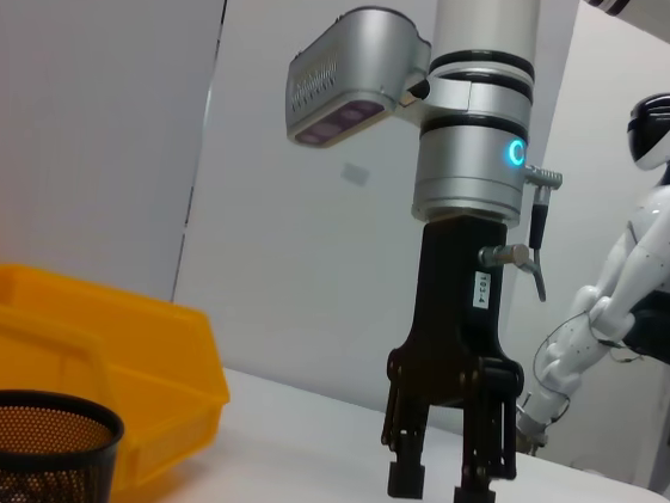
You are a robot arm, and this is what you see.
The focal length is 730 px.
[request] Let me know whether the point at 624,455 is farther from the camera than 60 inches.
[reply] Yes.
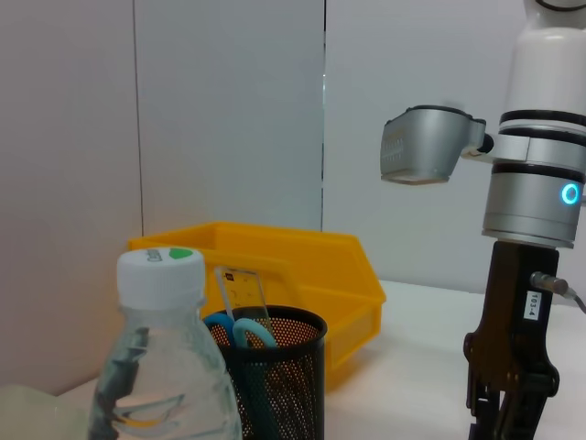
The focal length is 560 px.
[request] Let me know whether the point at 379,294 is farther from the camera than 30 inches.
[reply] No.
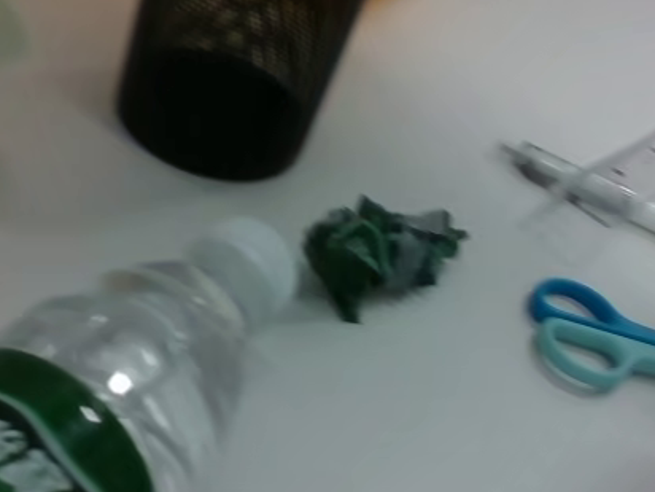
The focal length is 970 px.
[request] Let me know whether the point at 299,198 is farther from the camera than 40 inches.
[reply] No.
